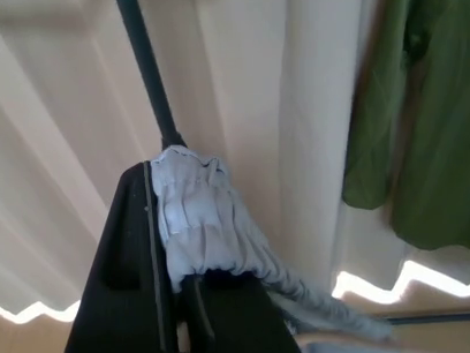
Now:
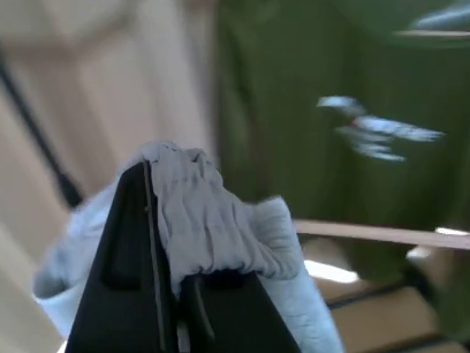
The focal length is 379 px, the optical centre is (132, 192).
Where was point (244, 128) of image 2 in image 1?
[398, 100]
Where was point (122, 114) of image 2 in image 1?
[242, 67]
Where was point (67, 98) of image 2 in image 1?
[182, 42]
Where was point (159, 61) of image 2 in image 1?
[316, 3]
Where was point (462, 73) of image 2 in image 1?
out of view
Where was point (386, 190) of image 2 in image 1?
out of view
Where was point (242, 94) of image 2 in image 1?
[411, 55]
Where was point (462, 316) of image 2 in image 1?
out of view
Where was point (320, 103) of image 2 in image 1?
out of view
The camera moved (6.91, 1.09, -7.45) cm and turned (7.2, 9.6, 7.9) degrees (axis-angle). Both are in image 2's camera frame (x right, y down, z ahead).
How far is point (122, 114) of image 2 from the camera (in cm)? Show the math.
Same point in image 1: (242, 67)
Lens distortion: small
Corrected for the turn = (242, 67) rotated by (-7.2, -9.6, -7.9) degrees = (160, 112)
Parallax in x = 160 - 122 = 38 px
Pixels from centre = 160 - 132 = 28 px
Depth = (focal length * move right - pixels from centre * move ahead) / parallax = (379 * 6.91 - 28 * (-7.45)) / 38 = (2618.89 - (-208.6)) / 38 = 2827.49 / 38 = 74.4 cm
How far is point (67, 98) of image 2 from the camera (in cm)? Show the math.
Same point in image 1: (182, 42)
Lens distortion: small
Corrected for the turn = (182, 42) rotated by (-7.2, -9.6, -7.9) degrees = (101, 94)
Parallax in x = 101 - 67 = 34 px
Pixels from centre = 101 - 132 = -31 px
Depth = (focal length * move right - pixels from centre * move ahead) / parallax = (379 * 6.91 - (-31) * (-7.45)) / 34 = (2618.89 - 230.95) / 34 = 2387.94 / 34 = 70.2 cm
